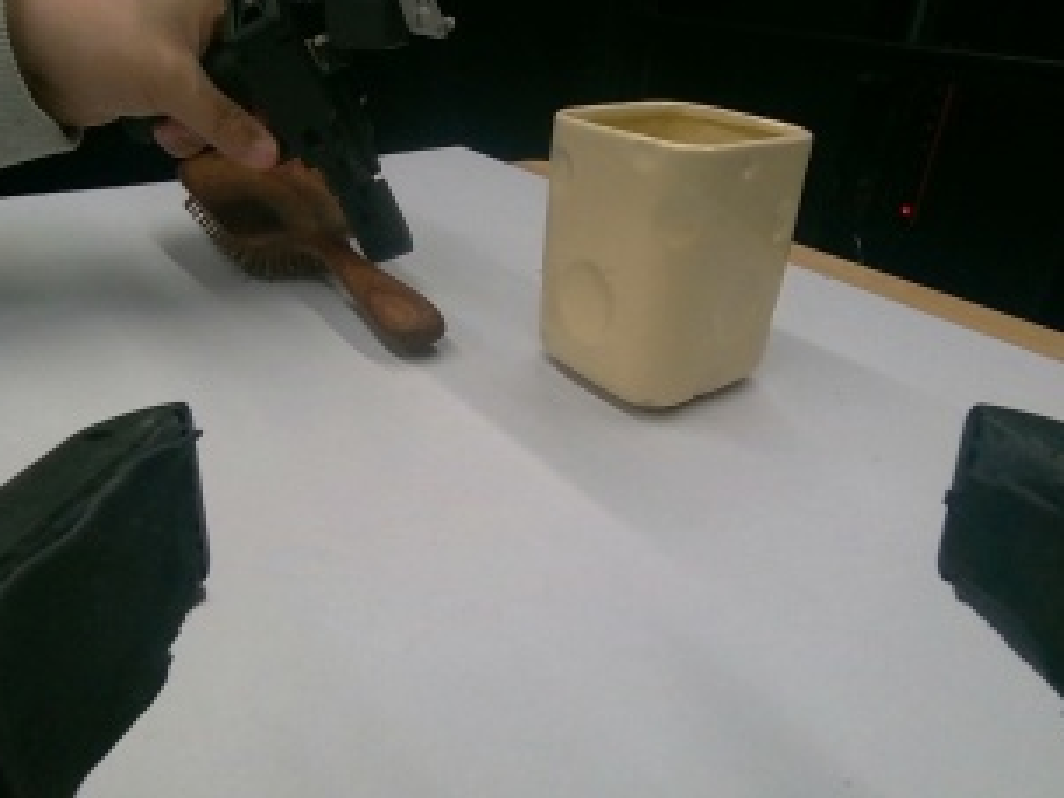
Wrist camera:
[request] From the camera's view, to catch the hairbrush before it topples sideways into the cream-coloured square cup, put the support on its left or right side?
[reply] Right
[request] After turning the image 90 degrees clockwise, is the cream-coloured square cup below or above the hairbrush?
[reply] Below
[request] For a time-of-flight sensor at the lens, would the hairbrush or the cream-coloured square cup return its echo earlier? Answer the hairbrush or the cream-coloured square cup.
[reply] The cream-coloured square cup
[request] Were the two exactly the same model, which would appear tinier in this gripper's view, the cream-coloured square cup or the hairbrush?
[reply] The hairbrush
